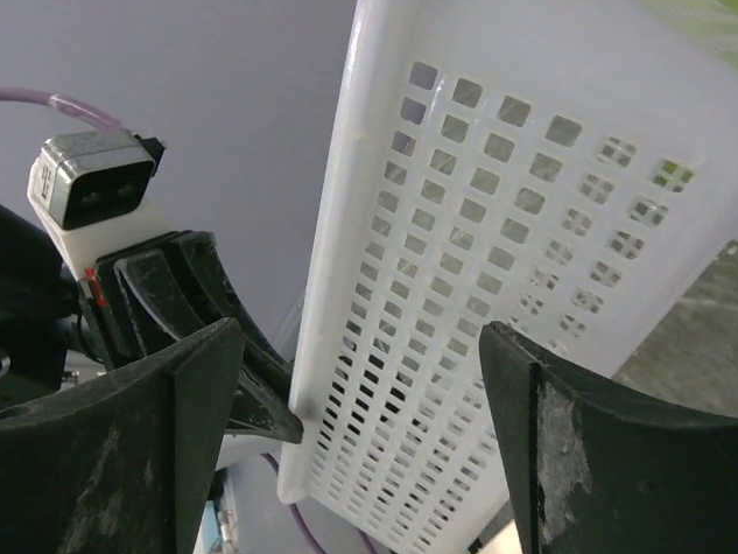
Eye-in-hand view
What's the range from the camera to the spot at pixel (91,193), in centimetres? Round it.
approx. 21 centimetres
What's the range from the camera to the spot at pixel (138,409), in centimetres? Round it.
approx. 8 centimetres
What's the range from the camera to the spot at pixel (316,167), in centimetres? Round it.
approx. 64 centimetres
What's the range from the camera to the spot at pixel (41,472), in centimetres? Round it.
approx. 6 centimetres
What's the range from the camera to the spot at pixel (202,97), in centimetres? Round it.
approx. 53 centimetres
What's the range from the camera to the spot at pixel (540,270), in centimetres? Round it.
approx. 15 centimetres
